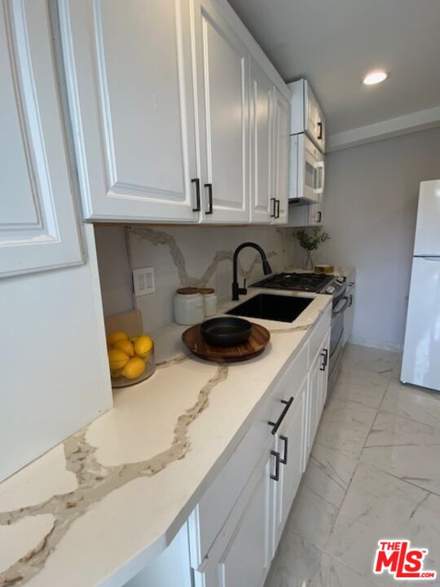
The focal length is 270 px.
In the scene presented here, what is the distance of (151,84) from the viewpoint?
67cm

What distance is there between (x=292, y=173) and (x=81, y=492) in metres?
1.82

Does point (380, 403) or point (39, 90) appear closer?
point (39, 90)

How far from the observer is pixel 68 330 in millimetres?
573

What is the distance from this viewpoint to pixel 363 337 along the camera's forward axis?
10.4 feet

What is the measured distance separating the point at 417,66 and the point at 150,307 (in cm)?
210

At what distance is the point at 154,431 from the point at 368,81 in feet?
7.55

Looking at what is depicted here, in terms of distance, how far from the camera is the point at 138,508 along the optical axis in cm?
43

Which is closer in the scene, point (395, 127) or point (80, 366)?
point (80, 366)

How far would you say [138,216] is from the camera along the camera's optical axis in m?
0.66

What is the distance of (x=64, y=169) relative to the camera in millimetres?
524

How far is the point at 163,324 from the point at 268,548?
0.90m

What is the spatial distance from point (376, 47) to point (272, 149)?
766 millimetres

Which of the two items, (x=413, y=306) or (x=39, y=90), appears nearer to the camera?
(x=39, y=90)

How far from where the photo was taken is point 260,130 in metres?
1.26

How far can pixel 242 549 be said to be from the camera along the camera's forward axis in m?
0.72

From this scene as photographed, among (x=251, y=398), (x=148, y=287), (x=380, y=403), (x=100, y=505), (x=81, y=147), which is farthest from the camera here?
(x=380, y=403)

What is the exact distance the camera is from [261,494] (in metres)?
0.82

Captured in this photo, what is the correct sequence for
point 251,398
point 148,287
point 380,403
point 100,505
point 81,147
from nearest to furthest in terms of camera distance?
point 100,505
point 81,147
point 251,398
point 148,287
point 380,403

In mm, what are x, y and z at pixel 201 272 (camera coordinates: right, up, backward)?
(-101, 114, -1489)

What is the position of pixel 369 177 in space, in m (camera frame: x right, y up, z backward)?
(1.57, 1.22, -2.85)

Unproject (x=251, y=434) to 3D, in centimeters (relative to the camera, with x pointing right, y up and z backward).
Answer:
(8, -36, -70)

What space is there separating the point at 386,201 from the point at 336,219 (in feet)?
1.66
